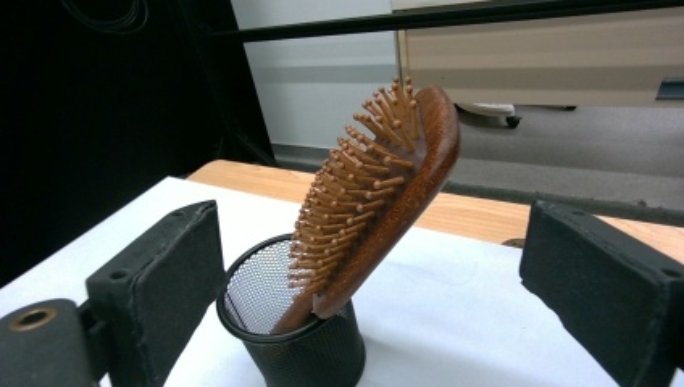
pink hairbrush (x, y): No pink hairbrush in view.
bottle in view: NO.
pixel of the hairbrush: (379, 189)
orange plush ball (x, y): Not in view.
